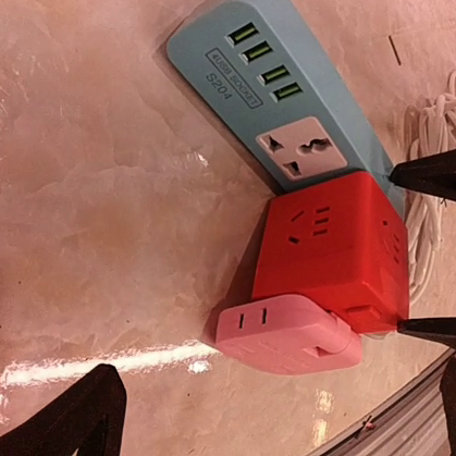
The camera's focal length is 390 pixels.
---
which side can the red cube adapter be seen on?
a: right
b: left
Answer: a
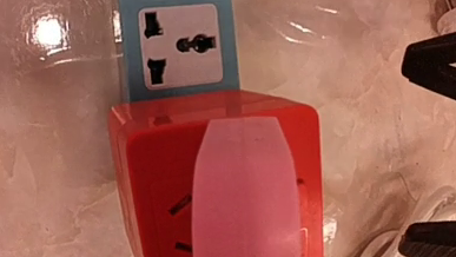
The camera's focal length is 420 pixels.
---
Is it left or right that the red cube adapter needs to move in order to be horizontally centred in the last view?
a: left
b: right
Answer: b
